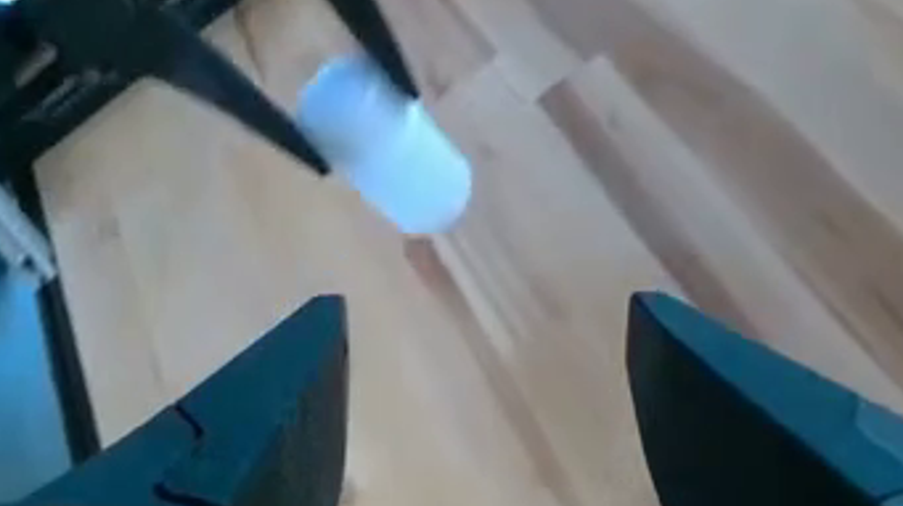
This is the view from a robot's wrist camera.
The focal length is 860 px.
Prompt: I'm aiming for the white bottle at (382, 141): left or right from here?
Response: left

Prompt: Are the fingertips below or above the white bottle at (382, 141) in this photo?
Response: below

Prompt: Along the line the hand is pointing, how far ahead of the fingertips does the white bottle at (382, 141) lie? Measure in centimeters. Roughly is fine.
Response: 15 centimetres

